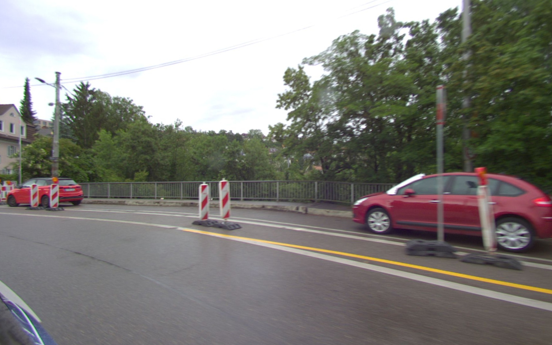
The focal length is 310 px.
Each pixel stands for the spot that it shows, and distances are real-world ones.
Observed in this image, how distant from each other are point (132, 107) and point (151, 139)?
31257mm

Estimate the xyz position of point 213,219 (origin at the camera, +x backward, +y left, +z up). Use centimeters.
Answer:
(-970, 198, -145)

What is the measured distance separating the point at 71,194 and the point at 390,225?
15594 mm

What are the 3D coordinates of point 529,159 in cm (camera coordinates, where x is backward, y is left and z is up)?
(-928, -765, 38)

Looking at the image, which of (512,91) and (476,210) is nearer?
(476,210)

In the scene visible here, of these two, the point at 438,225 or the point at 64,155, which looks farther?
the point at 64,155

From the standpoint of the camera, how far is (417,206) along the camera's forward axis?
22.3 ft

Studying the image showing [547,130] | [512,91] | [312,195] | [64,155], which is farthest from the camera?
[64,155]

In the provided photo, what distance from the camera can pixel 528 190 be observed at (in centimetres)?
564

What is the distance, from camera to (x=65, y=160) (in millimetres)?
27650

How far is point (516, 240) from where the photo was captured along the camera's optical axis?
5.62 metres

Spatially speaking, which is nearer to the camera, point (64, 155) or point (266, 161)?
point (64, 155)

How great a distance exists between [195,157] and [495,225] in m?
37.5

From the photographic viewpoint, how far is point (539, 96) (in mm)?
7926

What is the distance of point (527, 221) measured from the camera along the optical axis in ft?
18.4

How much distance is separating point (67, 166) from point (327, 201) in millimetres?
24979

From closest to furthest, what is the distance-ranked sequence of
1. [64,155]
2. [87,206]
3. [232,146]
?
[87,206] < [64,155] < [232,146]

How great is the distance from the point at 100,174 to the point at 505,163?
107 ft

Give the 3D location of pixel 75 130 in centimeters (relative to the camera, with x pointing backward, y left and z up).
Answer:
(-4724, 3120, 638)

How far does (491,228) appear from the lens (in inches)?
192

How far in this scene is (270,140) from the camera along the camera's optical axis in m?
14.2

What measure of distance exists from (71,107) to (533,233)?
5790 cm

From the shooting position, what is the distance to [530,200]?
5.54 m
